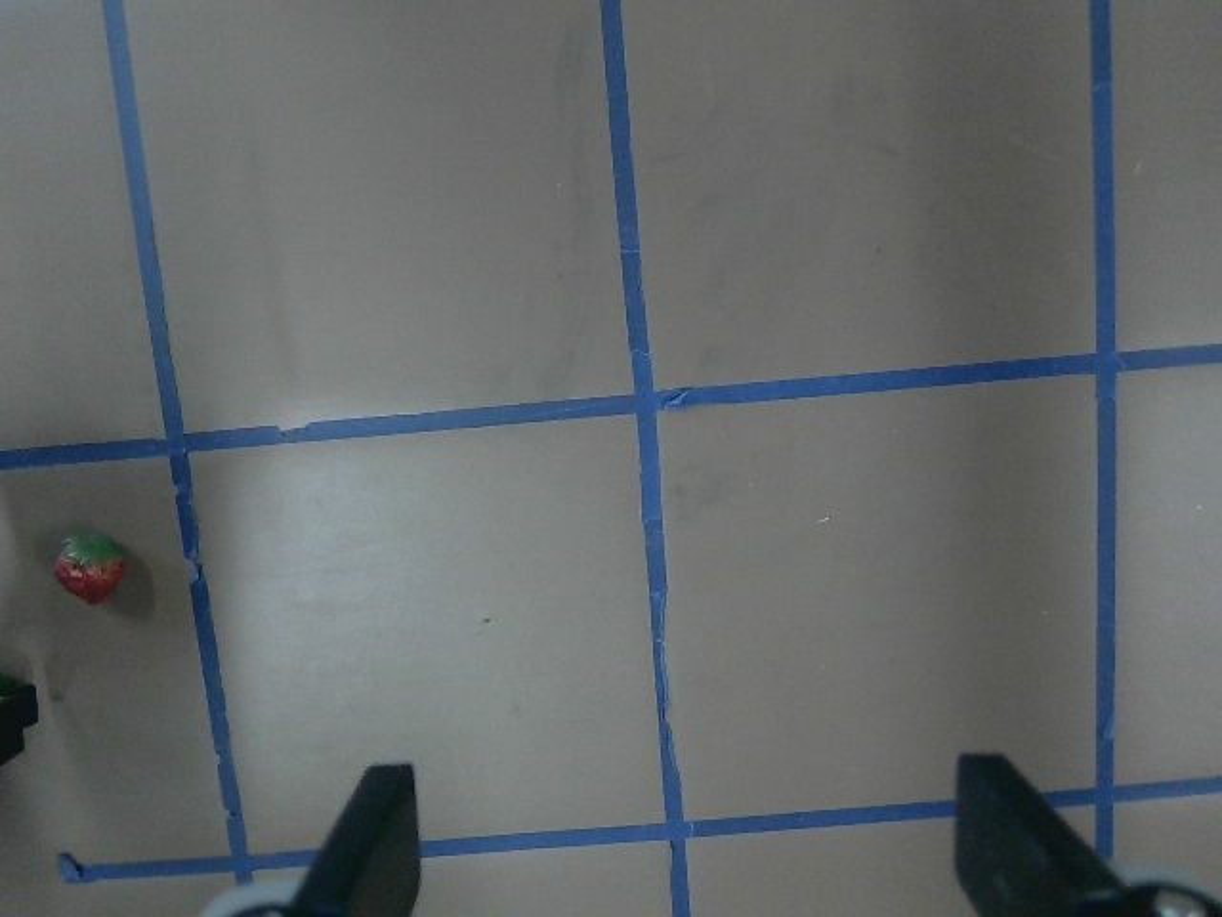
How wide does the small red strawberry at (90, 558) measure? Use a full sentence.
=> The physical width of the small red strawberry at (90, 558) comes out to 3.1 centimetres.
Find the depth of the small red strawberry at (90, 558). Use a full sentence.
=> From the lens, the small red strawberry at (90, 558) is about 44.2 centimetres away.
